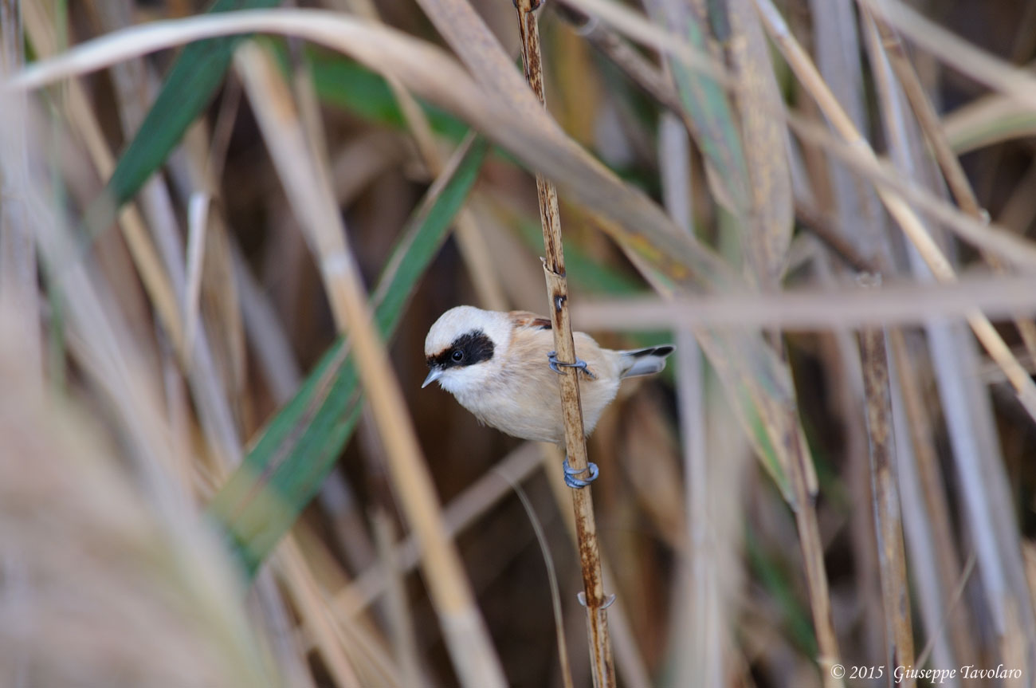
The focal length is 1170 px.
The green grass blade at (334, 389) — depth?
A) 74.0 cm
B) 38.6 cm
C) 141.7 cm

B)

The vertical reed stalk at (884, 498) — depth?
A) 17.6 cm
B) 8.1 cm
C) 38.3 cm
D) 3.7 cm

C)

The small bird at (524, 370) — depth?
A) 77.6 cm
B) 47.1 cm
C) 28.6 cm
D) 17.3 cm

B)

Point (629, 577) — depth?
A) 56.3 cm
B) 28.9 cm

A)

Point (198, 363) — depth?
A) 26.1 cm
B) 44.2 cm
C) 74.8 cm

B)

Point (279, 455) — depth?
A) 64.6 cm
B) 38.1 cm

B)

